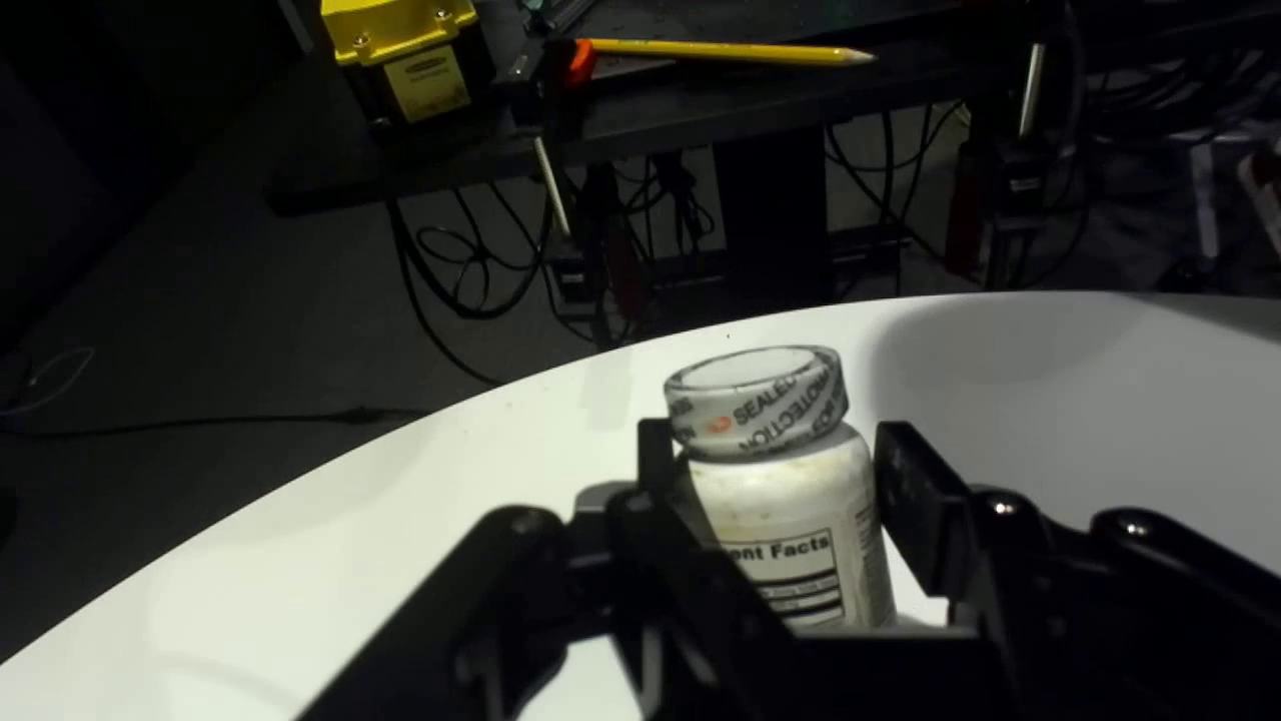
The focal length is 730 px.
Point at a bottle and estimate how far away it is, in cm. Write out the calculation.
Location: (758, 402)
Edges: (708, 519), (872, 468)
Size in the image = sqrt((872 - 708)^2 + (519 - 468)^2) = 172 px
Physical size: about 3.5 cm
Distance from the camera = focal length * physical size / size in the image = 730 * 3.5 / 172 = 14.9 cm
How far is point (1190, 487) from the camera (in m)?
0.262
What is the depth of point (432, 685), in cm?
8.5
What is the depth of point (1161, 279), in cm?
144.6
